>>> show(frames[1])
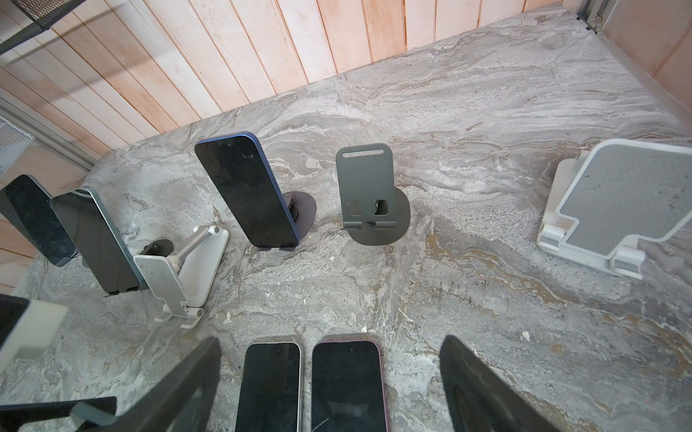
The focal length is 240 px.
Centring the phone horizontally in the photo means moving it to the right.
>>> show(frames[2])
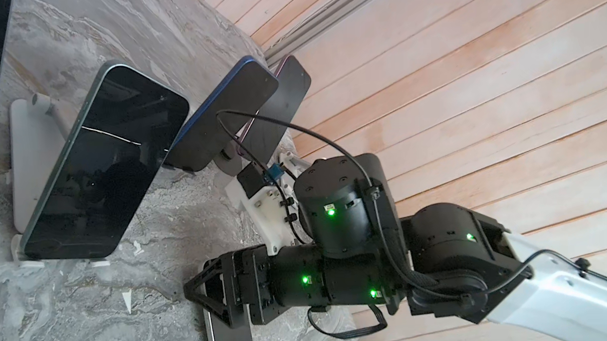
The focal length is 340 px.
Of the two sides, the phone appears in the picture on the left.
